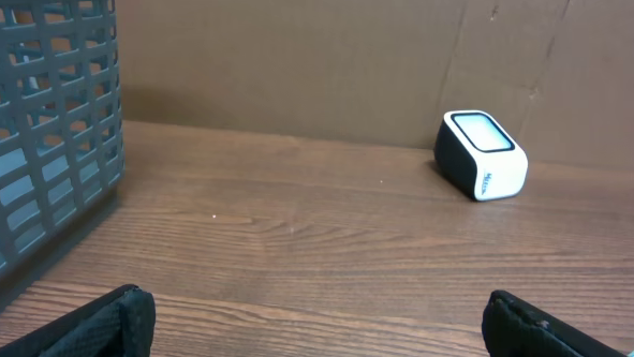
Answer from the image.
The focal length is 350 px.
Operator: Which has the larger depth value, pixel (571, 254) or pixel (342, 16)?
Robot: I'd go with pixel (342, 16).
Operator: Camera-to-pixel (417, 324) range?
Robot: I'd estimate 29.4 centimeters.
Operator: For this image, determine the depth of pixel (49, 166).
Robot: Looks like 28.6 centimeters.
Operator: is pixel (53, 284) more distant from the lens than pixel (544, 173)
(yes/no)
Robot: No.
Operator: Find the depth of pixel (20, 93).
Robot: The camera is 23.7 centimeters from pixel (20, 93).
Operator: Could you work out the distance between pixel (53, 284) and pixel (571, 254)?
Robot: 52.8 centimeters
